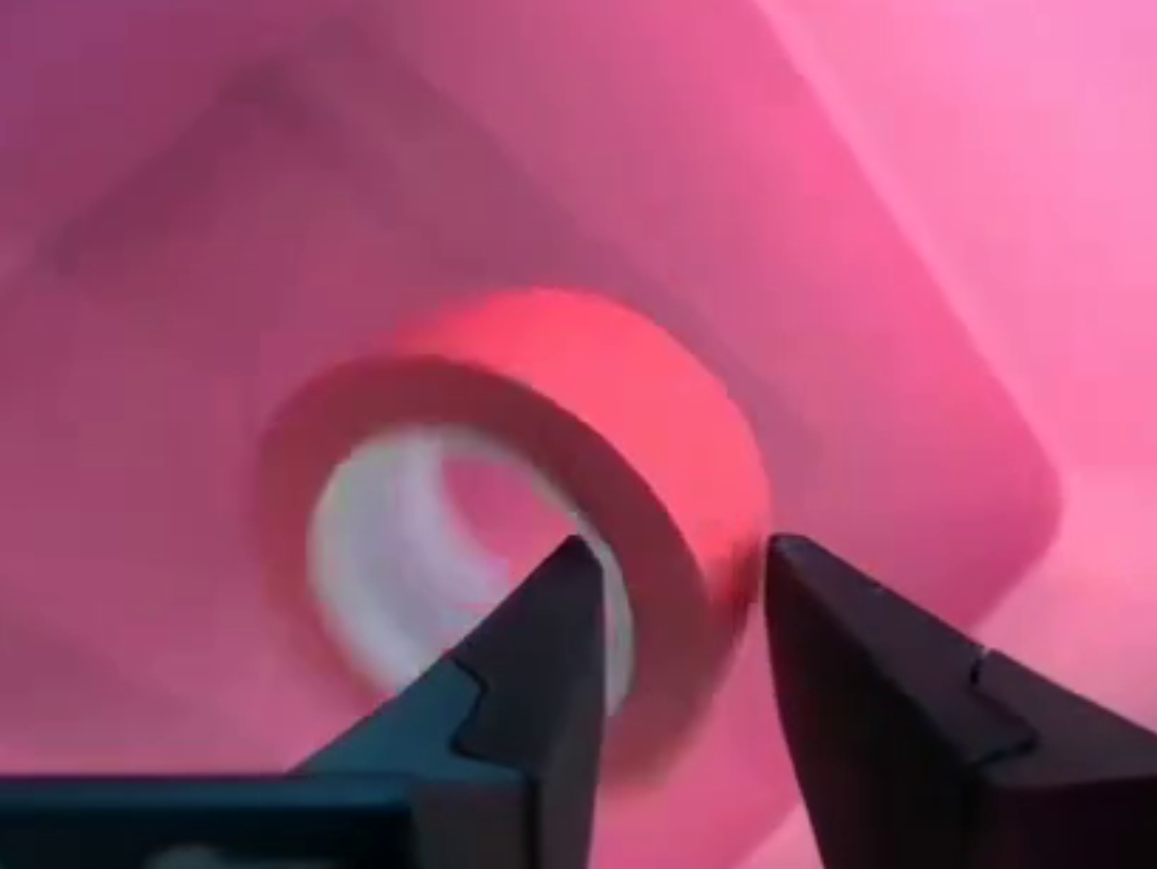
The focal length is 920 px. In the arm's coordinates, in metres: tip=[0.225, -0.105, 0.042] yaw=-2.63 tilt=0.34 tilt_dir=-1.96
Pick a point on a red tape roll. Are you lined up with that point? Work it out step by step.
Red tape roll: pixel (538, 380)
Spot straight below the gripper: (705, 584)
Gap right in the image ≈ -0.019 m
Gap up in the image ≈ 0.025 m
Image right, in the arm's axes = (cos(yaw), sin(yaw)) = (cos(-2.63), sin(-2.63)) = (-0.872, -0.490)
Image up, in the arm's axes = (-sin(yaw), cos(yaw)) = (0.490, -0.872)
Move = gap right * image right + gap up * image up = -0.019 * (-0.872, -0.490) + 0.025 * (0.490, -0.872) = (0.029, -0.012) m
New position = tip + move = (0.225, -0.105) + (0.029, -0.012) = (0.254, -0.117) m
Distance to move = sqrt(0.029^2 + (-0.012)^2) = 0.031 m
Lined up (within 0.02 m)? 0.031 >= 0.02, so no
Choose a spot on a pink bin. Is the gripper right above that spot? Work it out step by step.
Pink bin: pixel (142, 151)
Spot straight below the gripper: (705, 584)
Gap right in the image ≈ -0.068 m
Gap up in the image ≈ 0.054 m
Image right, in the arm's axes = (cos(yaw), sin(yaw)) = (cos(-2.63), sin(-2.63)) = (-0.872, -0.490)
Image up, in the arm's axes = (-sin(yaw), cos(yaw)) = (0.490, -0.872)
Move = gap right * image right + gap up * image up = -0.068 * (-0.872, -0.490) + 0.054 * (0.490, -0.872) = (0.086, -0.014) m
New position = tip + move = (0.225, -0.105) + (0.086, -0.014) = (0.311, -0.119) m
Distance to move = sqrt(0.086^2 + (-0.014)^2) = 0.087 m
Lined up (within 0.02 m)? 0.087 >= 0.02, so no
